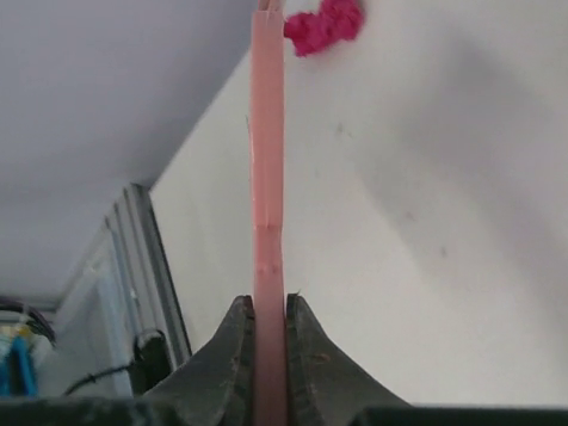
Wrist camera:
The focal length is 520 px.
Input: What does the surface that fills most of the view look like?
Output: It is a plain, pale, whitish surface with a few faint small marks.
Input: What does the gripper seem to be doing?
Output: Holding up a long, thin strip
Input: What's the distance from my viewpoint to the point at 146,160? Report lengths in mm. Number only.
Output: 643
Input: closer one? the magenta scrap seen at 326,17 / the point at 413,240
Output: point at 413,240
Input: The point at 20,57 to the magenta scrap seen at 326,17, how far? Report lengths in mm. Number only.
Output: 297
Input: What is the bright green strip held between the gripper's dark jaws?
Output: The strip is pink, not green.
